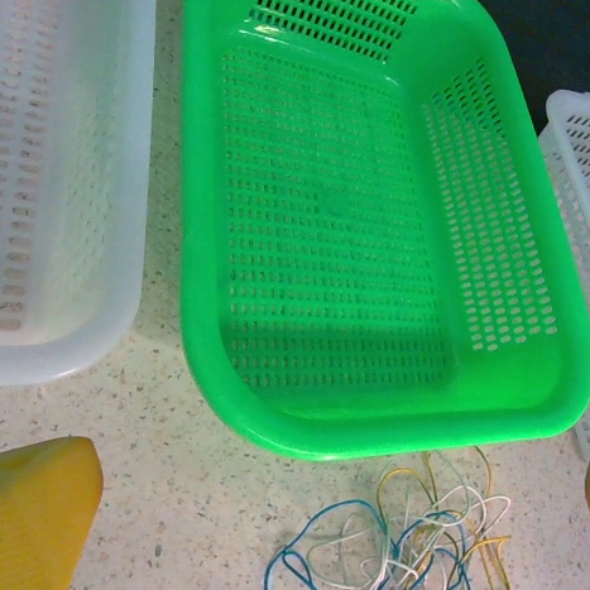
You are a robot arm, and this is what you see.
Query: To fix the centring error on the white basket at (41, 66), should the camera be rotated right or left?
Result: left
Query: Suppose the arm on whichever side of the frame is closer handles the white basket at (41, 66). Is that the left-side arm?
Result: yes
